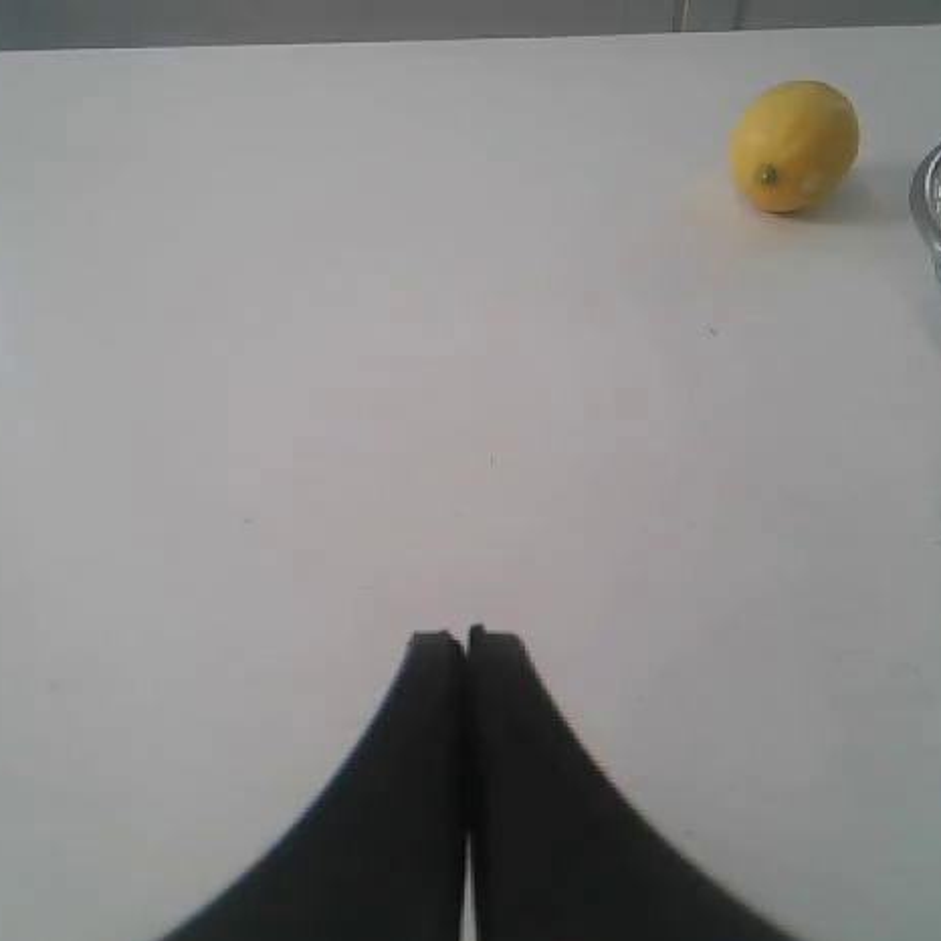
(1) how much do i slide the jaws over and up or down so they're lined up on the lemon
Use inches. Digits only. Count left and down as positive.
Solution: -6.1, -1.4
(2) How far does the lemon lie from the point of view of this shot (inches)? Digits only.
Solution: 18.0
